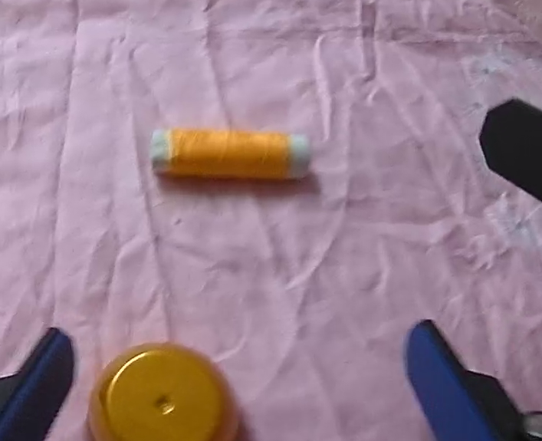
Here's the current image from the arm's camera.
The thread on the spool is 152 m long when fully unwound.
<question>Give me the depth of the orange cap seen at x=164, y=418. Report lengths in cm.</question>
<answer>10.4 centimeters</answer>
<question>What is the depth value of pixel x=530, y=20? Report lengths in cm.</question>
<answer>111.8 centimeters</answer>
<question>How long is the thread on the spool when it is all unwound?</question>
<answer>The thread is 152 m long when fully unwound.</answer>
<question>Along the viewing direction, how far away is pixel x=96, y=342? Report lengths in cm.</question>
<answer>13.0 centimeters</answer>
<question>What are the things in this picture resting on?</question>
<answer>A wrinkled pink cloth</answer>
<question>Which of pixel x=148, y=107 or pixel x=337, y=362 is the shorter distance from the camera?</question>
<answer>Pixel x=337, y=362</answer>
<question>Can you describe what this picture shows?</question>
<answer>A spool of orange thread and a round golden-yellow object sit on a wrinkled pink cloth, with parts of a gripper visible at the edges.</answer>
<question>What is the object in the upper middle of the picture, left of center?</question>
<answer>A spool of orange thread</answer>
